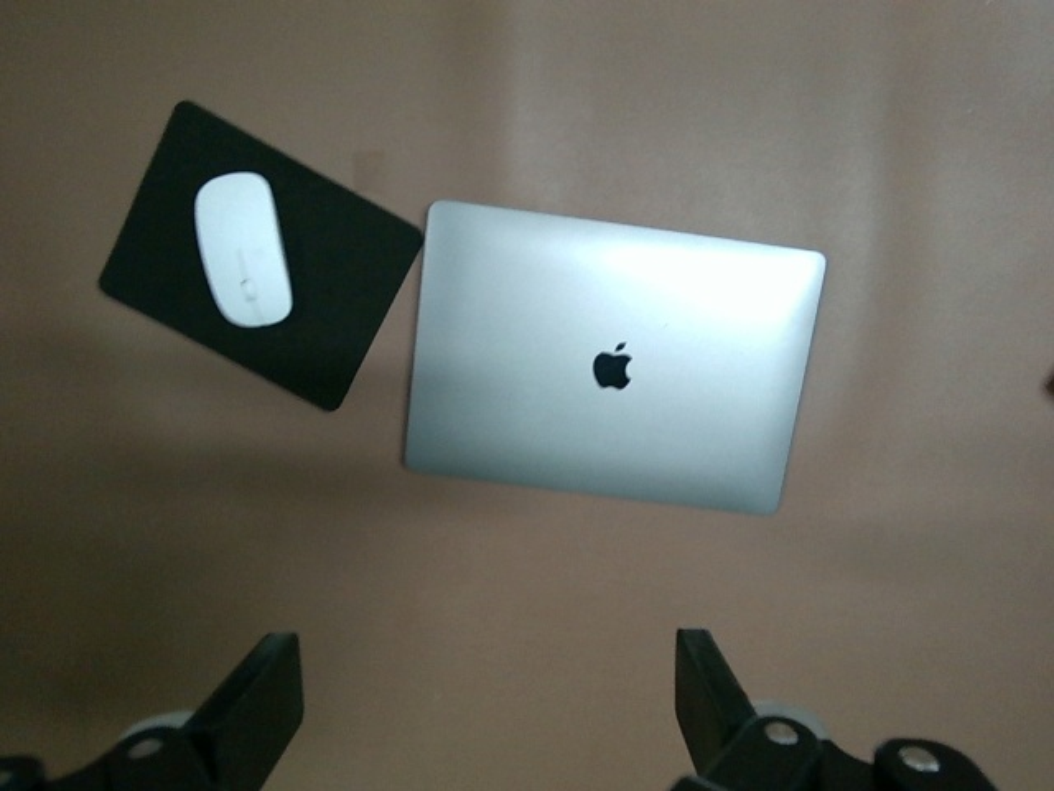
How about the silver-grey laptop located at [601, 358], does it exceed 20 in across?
nope
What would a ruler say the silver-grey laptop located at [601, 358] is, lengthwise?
approximately 11.8 in
